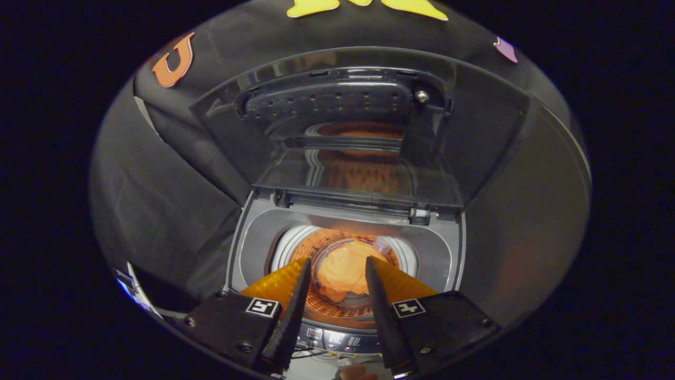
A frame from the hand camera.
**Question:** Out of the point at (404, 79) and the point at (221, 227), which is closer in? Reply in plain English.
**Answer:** Pretty sure it's the point at (404, 79).

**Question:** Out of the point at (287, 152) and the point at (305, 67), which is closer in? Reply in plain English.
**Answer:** Pretty sure it's the point at (305, 67).

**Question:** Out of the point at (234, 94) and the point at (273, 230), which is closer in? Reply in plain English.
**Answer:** Pretty sure it's the point at (234, 94).

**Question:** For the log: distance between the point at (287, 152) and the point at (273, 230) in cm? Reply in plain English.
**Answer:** Around 17.9 centimetres, point to point.

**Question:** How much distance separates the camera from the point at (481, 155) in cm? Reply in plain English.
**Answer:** About 12.6 centimetres from the camera.

